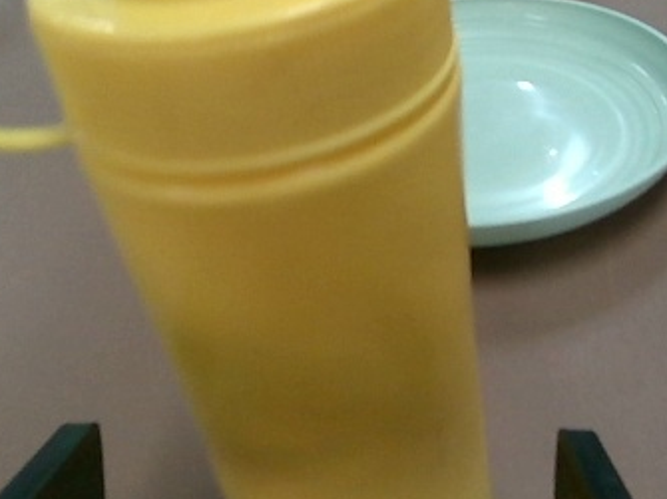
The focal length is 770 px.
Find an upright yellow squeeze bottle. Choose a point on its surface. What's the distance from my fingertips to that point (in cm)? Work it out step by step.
Where the fingertips would meet: pixel (338, 444), depth ≈ 16.4 cm
Upright yellow squeeze bottle: pixel (287, 261), depth ≈ 10.8 cm
Forward = object depth - fingertip depth = 10.8 - 16.4 = -5.6 cm
Right of the fingertips ≈ -0.3 cm
Down from the fingertips ≈ -4.6 cm
Straight-line distance = sqrt(forward^2 + right^2 + down^2) = sqrt((-5.6)^2 + (-0.3)^2 + (-4.6)^2) = 7.3 cm
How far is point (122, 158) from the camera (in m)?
0.10
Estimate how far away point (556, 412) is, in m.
0.23
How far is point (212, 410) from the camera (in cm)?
13.5
